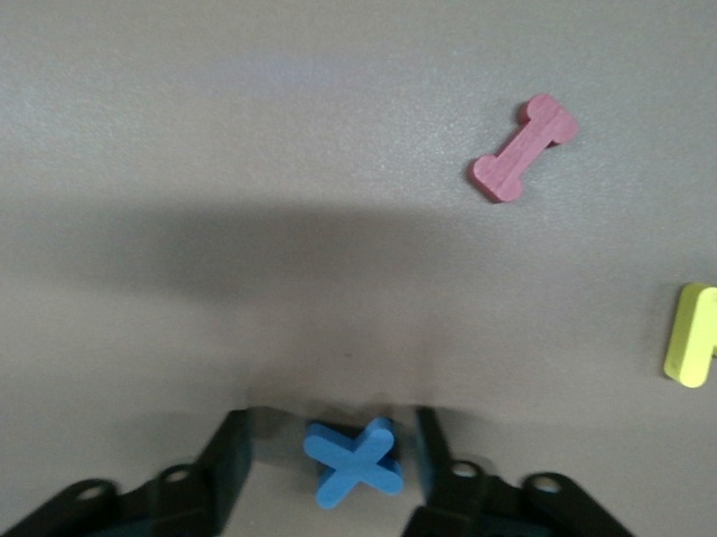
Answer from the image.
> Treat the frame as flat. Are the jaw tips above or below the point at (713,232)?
below
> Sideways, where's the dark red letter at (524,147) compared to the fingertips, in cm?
right: 6.0 cm
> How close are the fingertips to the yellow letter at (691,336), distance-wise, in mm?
125 mm
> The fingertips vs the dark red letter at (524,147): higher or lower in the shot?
lower
